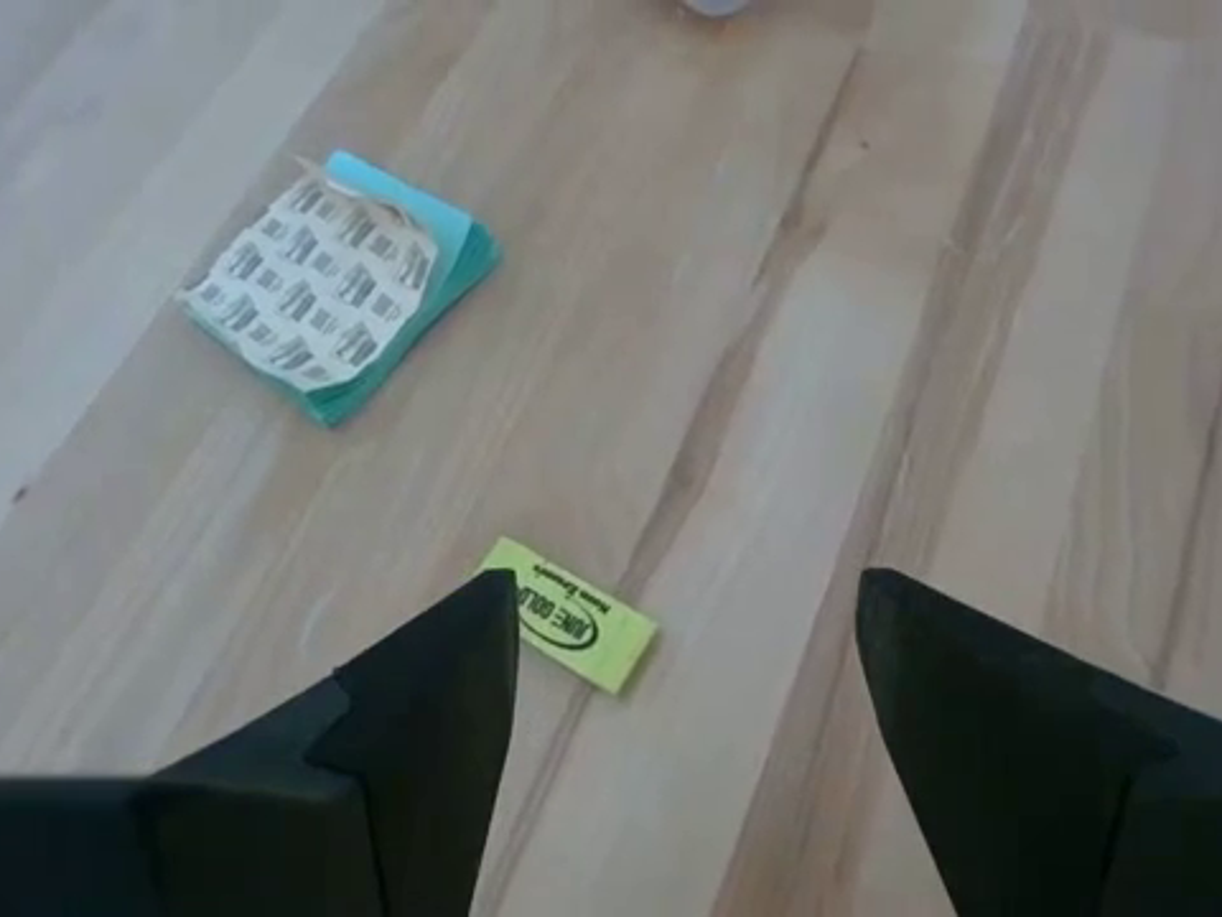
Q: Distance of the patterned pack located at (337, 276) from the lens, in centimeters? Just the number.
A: 25.4
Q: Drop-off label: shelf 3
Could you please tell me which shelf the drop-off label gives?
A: Shelf 3
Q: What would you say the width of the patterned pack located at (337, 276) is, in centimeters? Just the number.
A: 7.5
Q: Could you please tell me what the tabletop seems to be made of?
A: Wood, by the look of it
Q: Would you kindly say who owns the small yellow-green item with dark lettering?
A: Sorry, the photo can't tell me that
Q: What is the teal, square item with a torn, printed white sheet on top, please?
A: It looks like a stack of paper
